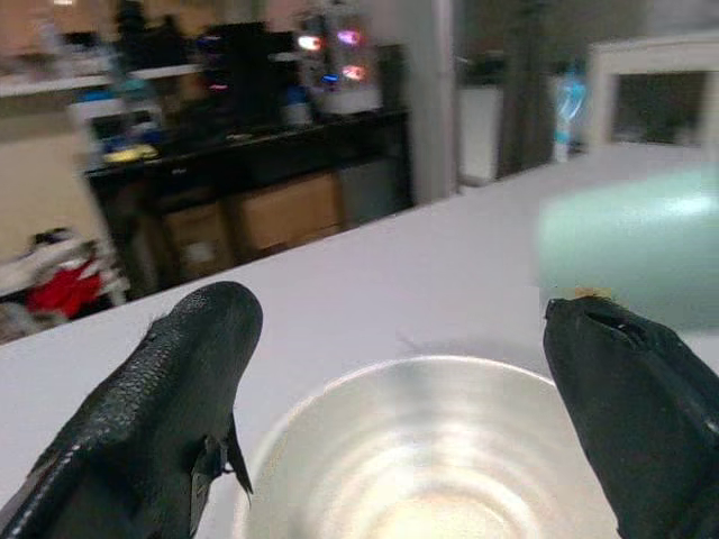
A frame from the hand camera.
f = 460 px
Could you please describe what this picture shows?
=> A robot gripper's two dark fingers are held over a round, shiny metallic dish on a white table, with a pale green object to the right and a cluttered, blurry room behind.
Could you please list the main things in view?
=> I can see two dark gripper fingers, a round silvery dish, a pale green object, a white table, cardboard boxes and a dark desk with equipment on it.
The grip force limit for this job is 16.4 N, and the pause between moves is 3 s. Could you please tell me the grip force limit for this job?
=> The grip force limit is 16.4 N.
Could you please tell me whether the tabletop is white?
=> Yes, the tabletop is white.
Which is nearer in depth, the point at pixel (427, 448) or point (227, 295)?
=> Point (227, 295).
